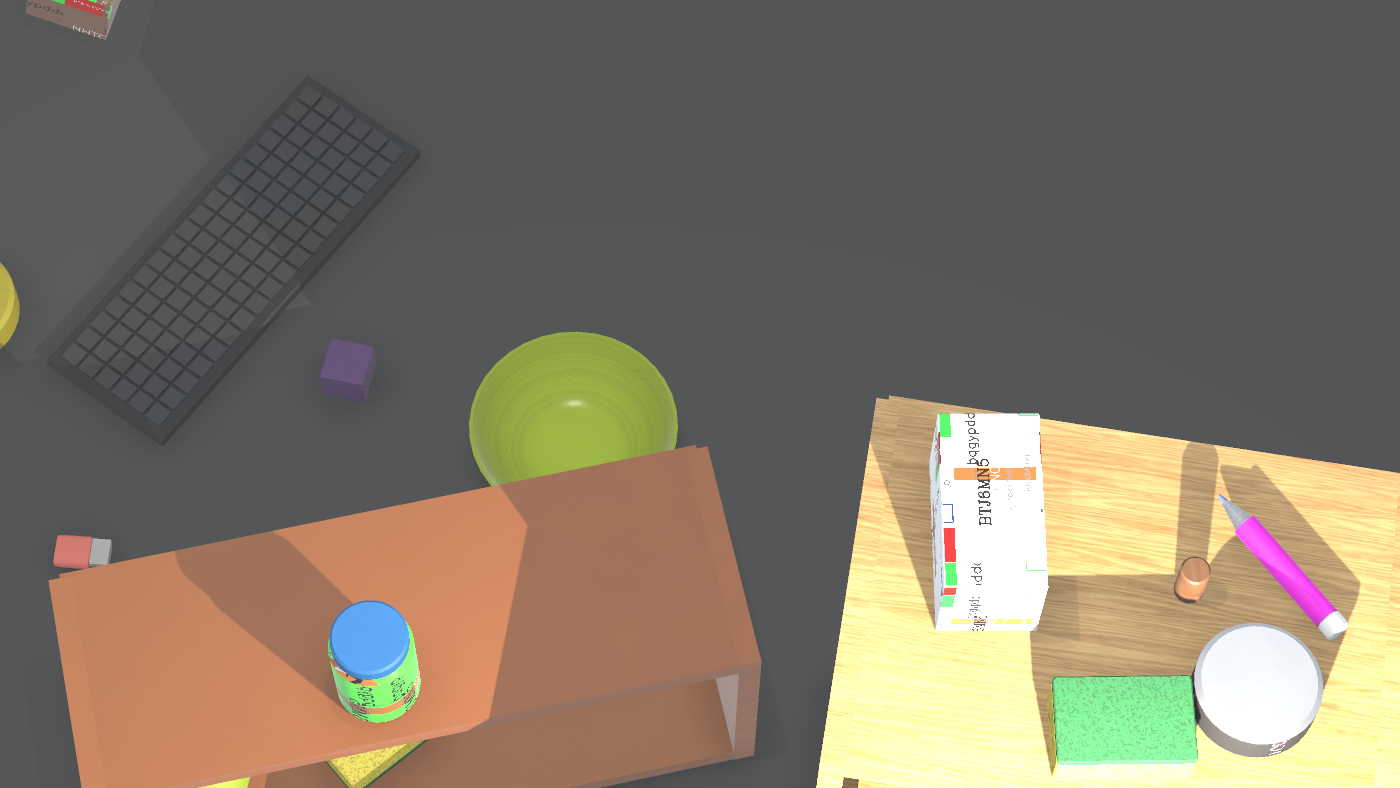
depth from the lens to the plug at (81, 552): 2.91 m
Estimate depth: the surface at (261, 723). 2.63 m
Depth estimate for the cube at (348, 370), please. 2.96 m
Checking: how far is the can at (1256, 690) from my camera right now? 2.25 m
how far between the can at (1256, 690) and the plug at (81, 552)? 1.11 m
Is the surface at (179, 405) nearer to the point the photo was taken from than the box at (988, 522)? No
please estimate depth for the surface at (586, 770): 2.83 m
